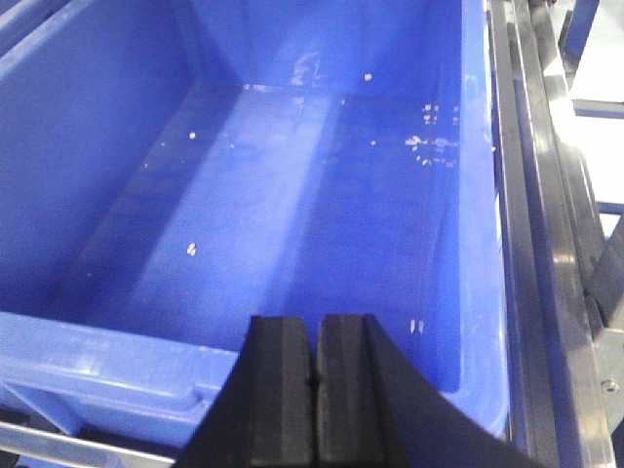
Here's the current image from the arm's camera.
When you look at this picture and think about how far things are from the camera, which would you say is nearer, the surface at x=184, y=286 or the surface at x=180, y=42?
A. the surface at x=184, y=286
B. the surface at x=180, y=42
A.
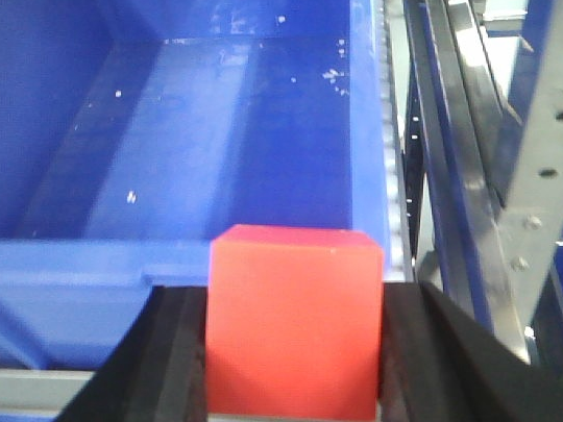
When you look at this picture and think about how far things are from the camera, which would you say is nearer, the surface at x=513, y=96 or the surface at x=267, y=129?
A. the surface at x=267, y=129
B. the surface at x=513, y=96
B.
